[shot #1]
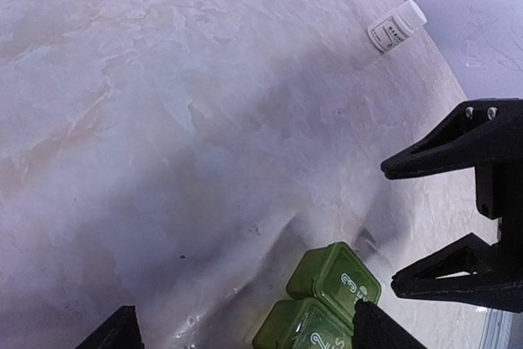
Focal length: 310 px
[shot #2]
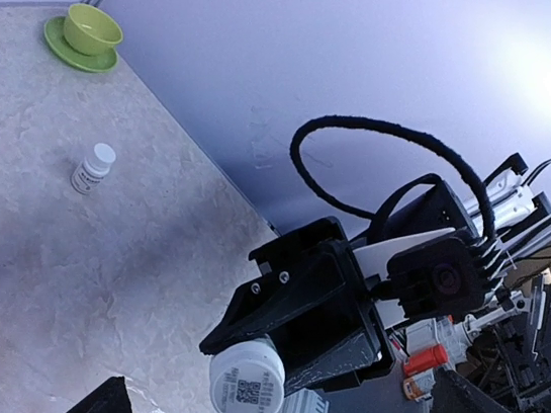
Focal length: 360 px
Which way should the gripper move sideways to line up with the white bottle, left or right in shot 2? left
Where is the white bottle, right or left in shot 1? right
